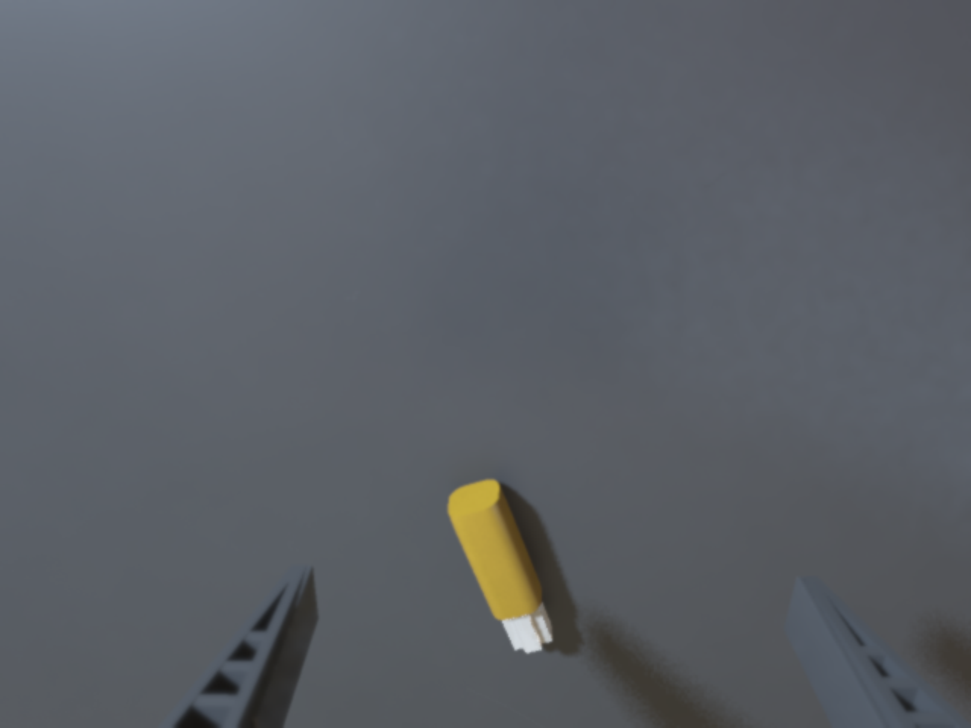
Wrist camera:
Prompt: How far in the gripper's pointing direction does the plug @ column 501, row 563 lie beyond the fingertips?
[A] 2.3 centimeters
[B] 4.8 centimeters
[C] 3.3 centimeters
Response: B

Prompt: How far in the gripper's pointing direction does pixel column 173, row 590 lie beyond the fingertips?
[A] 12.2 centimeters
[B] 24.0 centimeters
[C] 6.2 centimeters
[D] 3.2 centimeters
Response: C

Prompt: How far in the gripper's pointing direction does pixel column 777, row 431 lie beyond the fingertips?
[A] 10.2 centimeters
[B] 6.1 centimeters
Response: B

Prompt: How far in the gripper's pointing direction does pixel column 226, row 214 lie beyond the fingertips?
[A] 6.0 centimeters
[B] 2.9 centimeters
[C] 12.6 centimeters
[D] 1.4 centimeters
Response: A

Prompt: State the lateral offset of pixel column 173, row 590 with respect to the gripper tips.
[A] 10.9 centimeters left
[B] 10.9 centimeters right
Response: A

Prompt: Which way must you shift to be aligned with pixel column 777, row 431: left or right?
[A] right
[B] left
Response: A

